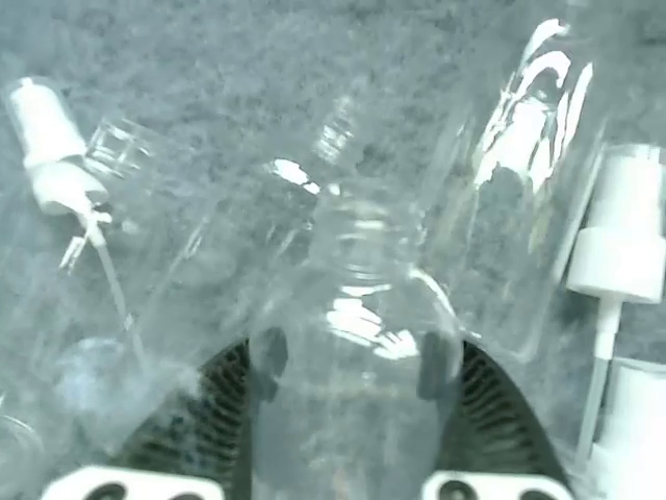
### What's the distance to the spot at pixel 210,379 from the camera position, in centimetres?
9.8 centimetres

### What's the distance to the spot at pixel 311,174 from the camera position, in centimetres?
15.8 centimetres

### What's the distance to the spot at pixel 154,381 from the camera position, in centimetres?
15.6 centimetres

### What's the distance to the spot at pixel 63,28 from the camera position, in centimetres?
18.1 centimetres

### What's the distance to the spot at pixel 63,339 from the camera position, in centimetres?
16.2 centimetres

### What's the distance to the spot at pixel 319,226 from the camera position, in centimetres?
15.2 centimetres

